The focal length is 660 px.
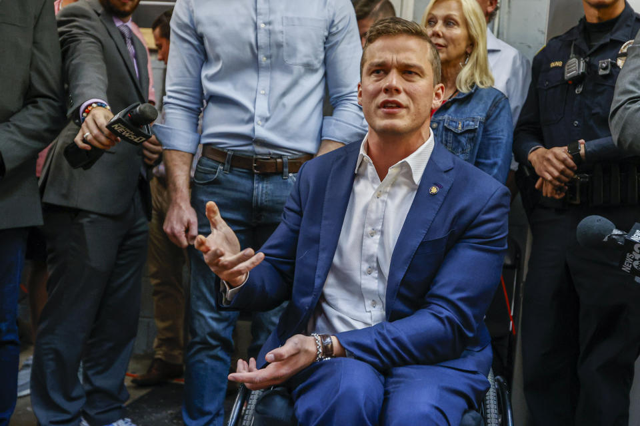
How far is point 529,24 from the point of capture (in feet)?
11.1

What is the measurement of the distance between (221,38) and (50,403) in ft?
5.09

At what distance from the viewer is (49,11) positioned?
2.45 metres

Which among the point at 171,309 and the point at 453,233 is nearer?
the point at 453,233

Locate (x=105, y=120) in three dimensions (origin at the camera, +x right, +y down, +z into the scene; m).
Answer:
(-0.74, -0.32, 2.27)

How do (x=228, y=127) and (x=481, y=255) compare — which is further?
(x=228, y=127)

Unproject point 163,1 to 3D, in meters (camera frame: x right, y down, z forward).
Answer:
(-0.97, -1.31, 4.09)

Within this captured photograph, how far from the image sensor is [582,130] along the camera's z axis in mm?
2541

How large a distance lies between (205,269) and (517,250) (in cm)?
139

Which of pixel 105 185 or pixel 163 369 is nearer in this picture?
pixel 105 185

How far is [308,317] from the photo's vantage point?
180 cm

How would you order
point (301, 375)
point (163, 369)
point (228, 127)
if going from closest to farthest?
point (301, 375) → point (228, 127) → point (163, 369)

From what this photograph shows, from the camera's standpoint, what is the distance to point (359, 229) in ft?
6.18

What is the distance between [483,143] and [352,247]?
0.96m

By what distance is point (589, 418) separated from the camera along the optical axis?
2365mm

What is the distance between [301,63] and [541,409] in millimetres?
1629

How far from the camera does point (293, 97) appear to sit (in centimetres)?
251

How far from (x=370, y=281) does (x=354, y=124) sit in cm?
89

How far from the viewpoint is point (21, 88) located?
2.41m

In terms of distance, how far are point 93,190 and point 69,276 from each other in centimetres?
35

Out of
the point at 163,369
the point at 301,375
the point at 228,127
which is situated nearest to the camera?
the point at 301,375

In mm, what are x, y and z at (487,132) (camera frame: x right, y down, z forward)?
(653, -313, 2574)

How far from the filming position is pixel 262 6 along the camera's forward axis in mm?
2469
